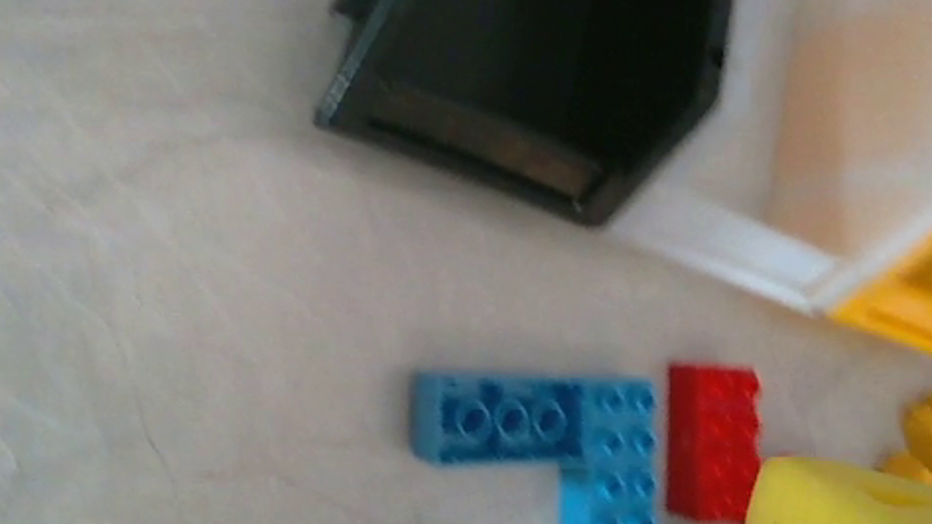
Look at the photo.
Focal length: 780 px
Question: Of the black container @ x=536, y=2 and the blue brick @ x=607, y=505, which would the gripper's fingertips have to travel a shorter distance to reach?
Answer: the blue brick

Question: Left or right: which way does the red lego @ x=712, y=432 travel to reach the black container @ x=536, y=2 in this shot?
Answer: left

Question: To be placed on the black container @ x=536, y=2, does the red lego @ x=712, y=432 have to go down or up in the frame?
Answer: up

